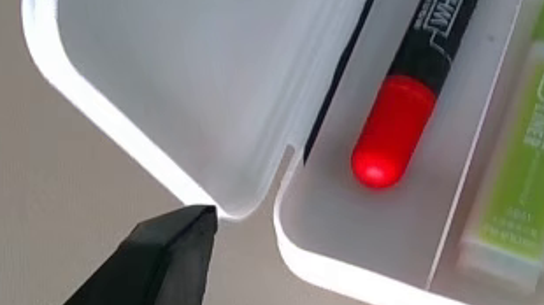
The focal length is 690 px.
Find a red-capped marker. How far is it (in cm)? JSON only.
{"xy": [395, 123], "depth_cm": 20.3}
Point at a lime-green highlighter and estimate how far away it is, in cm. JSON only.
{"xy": [509, 234], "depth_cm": 19.2}
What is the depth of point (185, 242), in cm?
10.0
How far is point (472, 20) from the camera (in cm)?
23.5
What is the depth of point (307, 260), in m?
0.188
